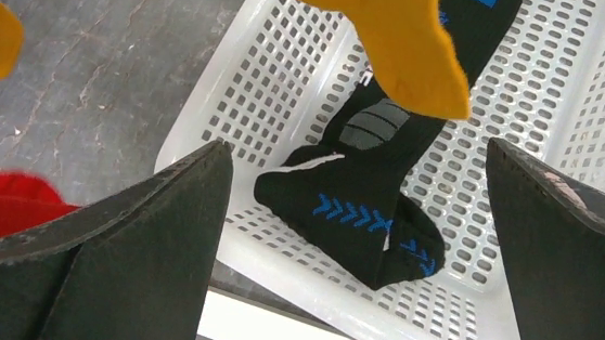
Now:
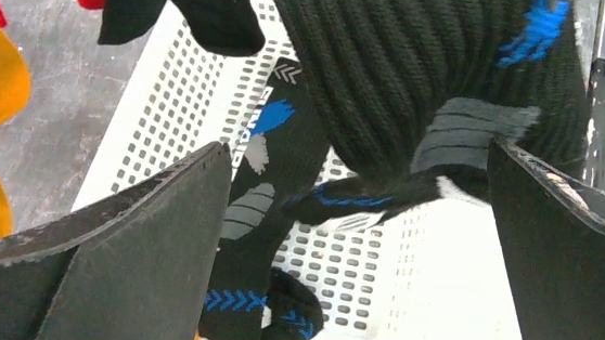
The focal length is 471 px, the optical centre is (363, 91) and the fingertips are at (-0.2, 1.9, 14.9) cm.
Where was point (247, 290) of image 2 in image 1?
[372, 209]
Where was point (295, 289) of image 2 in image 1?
[417, 219]
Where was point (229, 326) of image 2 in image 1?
[348, 243]
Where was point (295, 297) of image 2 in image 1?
[417, 227]
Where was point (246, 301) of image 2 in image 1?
[369, 220]
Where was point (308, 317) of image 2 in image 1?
[430, 252]
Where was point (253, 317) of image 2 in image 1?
[374, 239]
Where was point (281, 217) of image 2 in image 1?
[415, 137]
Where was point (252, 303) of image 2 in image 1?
[375, 224]
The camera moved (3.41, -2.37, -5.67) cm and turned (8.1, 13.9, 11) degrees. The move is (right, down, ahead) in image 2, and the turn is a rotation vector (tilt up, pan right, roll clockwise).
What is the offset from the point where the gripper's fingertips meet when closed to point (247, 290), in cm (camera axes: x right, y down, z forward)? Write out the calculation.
Match in image 1: (372, 209)
Lens distortion: small
With the camera's turn undone = (372, 209) rotated by (-8.1, -13.9, -11) degrees = (285, 293)
Disparity in x = 285 - 247 = 38 px
Pixels from centre = 285 - 363 = -78 px
Depth = (focal length · move right - pixels from centre · move ahead) / disparity = (471 · 3.41 - (-78) · (-5.67)) / 38 = (1606.11 - 442.26) / 38 = 1163.85 / 38 = 30.6 cm
Right of the camera ≈ -7.6 cm
Down from the camera ≈ 13.1 cm
Offset = (right, down, depth) - fingertips = (-7.6, 13.1, 30.6) - (-0.2, 1.9, 14.9) = (-7.4, 11.2, 15.7) cm
Between the fingers? no
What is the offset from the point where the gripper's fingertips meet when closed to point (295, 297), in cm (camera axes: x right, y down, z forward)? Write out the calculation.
Match in image 1: (417, 227)
Lens distortion: small
With the camera's turn undone = (417, 227) rotated by (-8.1, -13.9, -11) degrees = (335, 299)
Disparity in x = 335 - 295 = 40 px
Pixels from centre = 335 - 363 = -28 px
Depth = (focal length · move right - pixels from centre · move ahead) / disparity = (471 · 3.41 - (-28) · (-5.67)) / 40 = (1606.11 - 158.76) / 40 = 1447.35 / 40 = 36.2 cm
Right of the camera ≈ -5.2 cm
Down from the camera ≈ 16.0 cm
Offset = (right, down, depth) - fingertips = (-5.2, 16.0, 36.2) - (-0.2, 1.9, 14.9) = (-5.0, 14.1, 21.3) cm
Between the fingers? no
